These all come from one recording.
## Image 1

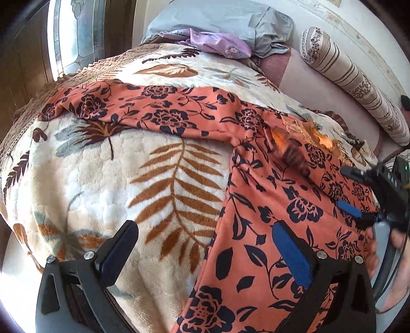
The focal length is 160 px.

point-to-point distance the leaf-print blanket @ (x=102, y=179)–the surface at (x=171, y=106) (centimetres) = 16
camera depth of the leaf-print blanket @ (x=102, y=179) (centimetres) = 15
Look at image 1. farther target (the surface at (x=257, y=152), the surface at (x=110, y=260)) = surface at (x=257, y=152)
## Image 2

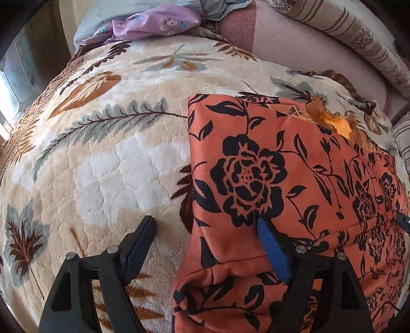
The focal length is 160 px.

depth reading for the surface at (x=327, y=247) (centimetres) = 9
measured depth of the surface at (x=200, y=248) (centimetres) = 9
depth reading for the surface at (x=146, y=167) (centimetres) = 14
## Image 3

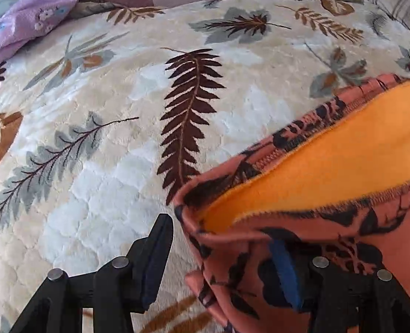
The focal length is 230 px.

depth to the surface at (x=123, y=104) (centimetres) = 21
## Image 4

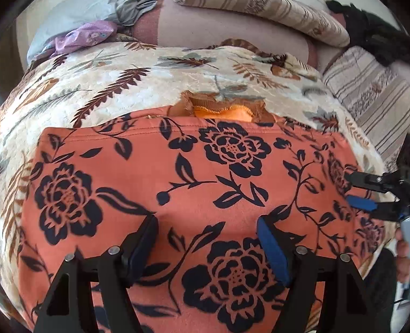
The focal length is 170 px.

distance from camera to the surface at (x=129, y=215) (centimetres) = 11
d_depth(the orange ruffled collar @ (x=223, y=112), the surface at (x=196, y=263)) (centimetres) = 13
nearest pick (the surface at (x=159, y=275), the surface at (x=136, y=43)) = surface at (x=159, y=275)
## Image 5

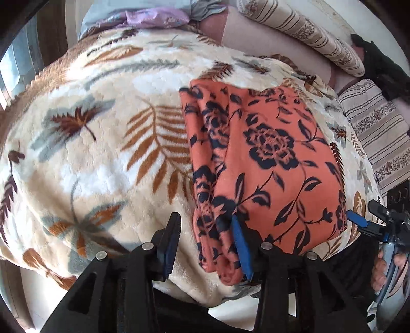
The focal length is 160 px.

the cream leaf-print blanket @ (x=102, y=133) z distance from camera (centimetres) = 17
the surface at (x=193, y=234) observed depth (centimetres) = 14
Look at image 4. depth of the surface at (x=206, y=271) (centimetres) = 10
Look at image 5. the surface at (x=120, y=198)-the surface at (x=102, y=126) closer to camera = surface at (x=120, y=198)
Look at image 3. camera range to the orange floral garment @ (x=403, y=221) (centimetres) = 12
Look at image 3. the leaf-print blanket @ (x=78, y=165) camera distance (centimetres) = 18
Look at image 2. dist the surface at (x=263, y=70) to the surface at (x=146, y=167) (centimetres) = 30
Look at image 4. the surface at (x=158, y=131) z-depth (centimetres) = 16
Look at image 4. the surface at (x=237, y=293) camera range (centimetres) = 9
